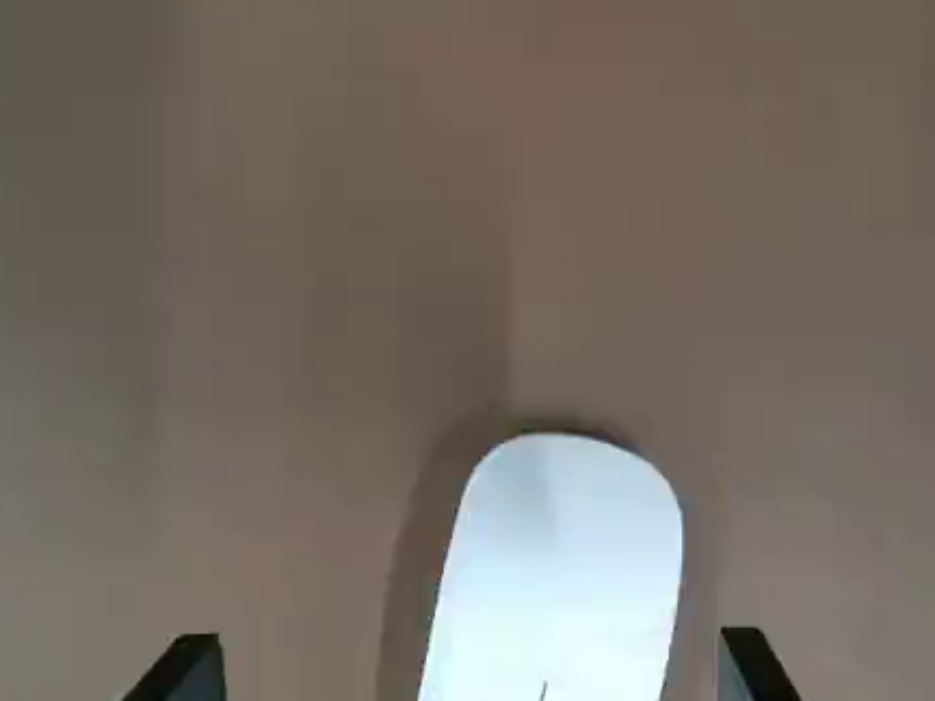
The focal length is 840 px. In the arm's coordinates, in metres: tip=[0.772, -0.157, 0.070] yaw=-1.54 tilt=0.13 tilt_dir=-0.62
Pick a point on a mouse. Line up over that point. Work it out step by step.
Mouse: at (552, 626)
Spot straight below the gripper: (475, 577)
Gap right in the picture ~ 0.019 m
Gap up in the picture ~ -0.012 m
Picture right, in the arm's axes = (cos(yaw), sin(yaw)) = (cos(-1.54), sin(-1.54)) = (0.031, -1.000)
Picture up, in the arm's axes = (-sin(yaw), cos(yaw)) = (1.000, 0.031)
Move = gap right * picture right + gap up * picture up = 0.019 * (0.031, -1.000) + (-0.012) * (1.000, 0.031) = (-0.011, -0.019) m
Goal = tip + move = (0.772, -0.157) + (-0.011, -0.019) = (0.761, -0.176) m
Length of the move = sqrt((-0.011)**2 + (-0.019)**2) = 0.022 m
Lined up before the move (within 0.02 m)? 0.022 >= 0.02, so no
